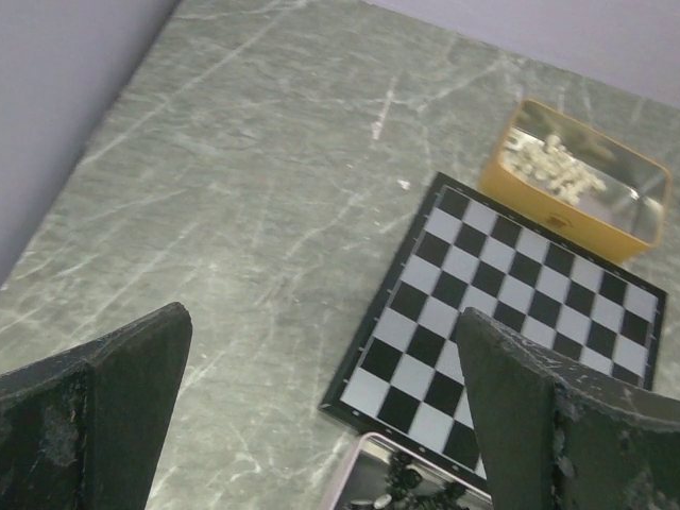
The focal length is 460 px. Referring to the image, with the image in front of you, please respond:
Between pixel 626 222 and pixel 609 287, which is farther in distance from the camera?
pixel 626 222

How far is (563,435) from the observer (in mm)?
78

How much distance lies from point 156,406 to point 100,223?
1.210 ft

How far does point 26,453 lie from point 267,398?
33.9 cm

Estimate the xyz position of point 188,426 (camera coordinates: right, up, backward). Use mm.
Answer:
(-125, -142, -378)

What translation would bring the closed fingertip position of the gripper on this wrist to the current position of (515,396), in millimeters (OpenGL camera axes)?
(44, -12, 50)

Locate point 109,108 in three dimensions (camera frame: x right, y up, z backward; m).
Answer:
(-0.248, 0.158, -0.493)

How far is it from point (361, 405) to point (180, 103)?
37.2cm

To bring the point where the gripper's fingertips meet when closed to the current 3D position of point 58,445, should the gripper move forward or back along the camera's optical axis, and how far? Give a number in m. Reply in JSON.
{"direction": "back", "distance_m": 0.070}

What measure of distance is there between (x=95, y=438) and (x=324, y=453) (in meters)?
0.33

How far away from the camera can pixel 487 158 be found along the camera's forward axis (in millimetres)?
545

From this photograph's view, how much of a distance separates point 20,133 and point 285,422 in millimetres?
342

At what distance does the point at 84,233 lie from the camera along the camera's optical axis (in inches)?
16.88

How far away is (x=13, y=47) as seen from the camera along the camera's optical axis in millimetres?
369

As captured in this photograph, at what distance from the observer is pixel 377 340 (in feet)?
1.37

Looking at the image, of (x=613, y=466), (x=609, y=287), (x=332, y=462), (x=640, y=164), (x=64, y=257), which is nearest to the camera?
(x=613, y=466)

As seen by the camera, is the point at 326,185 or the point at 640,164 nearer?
the point at 326,185

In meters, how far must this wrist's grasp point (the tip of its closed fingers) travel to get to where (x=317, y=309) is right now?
0.29

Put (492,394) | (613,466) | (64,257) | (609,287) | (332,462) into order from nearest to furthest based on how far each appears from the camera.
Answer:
(613,466) → (492,394) → (332,462) → (64,257) → (609,287)

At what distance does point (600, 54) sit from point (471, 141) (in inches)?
9.48

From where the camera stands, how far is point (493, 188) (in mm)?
510

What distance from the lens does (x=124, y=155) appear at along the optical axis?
18.45 inches

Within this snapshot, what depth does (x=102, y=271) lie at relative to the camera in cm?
41.7

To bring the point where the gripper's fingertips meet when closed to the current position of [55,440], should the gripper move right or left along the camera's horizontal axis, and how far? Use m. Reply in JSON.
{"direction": "left", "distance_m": 0.044}

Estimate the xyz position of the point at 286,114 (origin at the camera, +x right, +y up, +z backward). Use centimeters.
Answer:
(-6.1, 16.0, -52.3)

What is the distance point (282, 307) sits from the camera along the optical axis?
43.1 centimetres

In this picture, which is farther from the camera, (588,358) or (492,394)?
(588,358)
